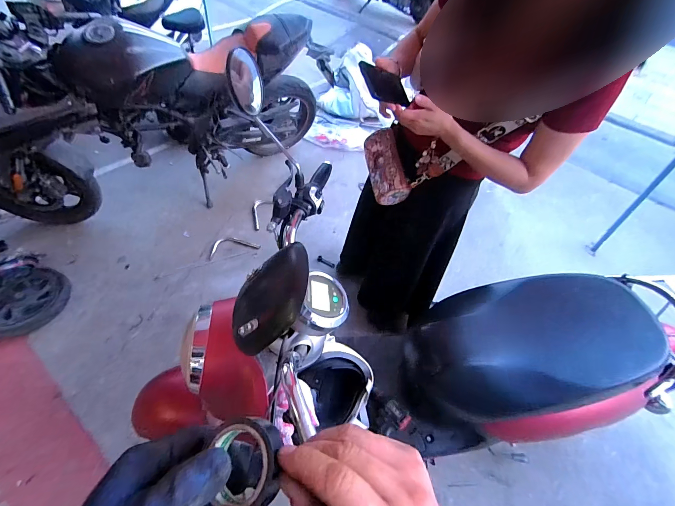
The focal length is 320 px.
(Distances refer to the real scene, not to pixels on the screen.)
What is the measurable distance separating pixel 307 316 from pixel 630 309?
77.6cm

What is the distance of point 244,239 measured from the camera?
70.24 inches

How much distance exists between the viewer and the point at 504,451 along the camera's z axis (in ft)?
3.731

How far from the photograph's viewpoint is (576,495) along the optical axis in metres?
1.113

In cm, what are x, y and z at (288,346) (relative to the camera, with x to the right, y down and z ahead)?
(-8.4, 16.3, 55.4)

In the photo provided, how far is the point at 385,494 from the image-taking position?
0.178 metres

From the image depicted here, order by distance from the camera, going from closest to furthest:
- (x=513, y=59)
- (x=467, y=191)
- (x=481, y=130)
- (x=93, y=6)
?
(x=513, y=59)
(x=481, y=130)
(x=467, y=191)
(x=93, y=6)

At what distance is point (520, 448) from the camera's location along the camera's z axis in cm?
116.2

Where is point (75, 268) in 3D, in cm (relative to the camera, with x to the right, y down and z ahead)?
(-124.5, 7.1, 151.8)

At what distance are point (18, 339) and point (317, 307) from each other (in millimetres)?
1516

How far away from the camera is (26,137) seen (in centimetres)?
106.5

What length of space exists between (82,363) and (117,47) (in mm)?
1156

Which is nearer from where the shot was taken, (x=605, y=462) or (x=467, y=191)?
(x=467, y=191)

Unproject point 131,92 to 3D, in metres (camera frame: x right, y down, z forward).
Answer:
(-0.725, -0.565, 1.122)

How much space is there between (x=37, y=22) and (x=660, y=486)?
2529 mm

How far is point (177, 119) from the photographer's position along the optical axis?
4.572ft

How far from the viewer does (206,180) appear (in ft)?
5.751

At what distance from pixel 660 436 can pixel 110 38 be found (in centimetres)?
235.6

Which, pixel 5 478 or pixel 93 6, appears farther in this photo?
pixel 93 6

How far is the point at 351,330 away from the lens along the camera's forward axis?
145.6 cm

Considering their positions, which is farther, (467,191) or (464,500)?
(464,500)

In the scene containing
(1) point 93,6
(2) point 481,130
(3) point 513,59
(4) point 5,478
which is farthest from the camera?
(1) point 93,6

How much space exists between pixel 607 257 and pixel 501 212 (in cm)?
55.2
